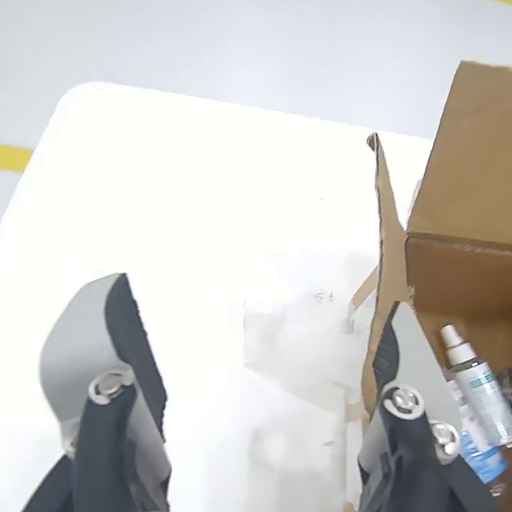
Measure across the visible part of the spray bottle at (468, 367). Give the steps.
Real size: about 13.8 cm
Endpoints: (446, 325), (509, 446)
Apparent size = sqrt((509 - 446)^2 + (446 - 325)^2) = 136 px
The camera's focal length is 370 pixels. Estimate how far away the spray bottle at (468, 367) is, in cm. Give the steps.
Distance from the camera = focal length * real size / apparent size = 370 * 13.8 / 136 = 37.5 cm
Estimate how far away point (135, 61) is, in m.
1.379
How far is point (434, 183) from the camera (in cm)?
26.9
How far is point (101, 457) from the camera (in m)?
0.077
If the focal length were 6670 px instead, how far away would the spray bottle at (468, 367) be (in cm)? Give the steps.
Distance from the camera = focal length * real size / apparent size = 6670 * 13.8 / 136 = 676.8 cm
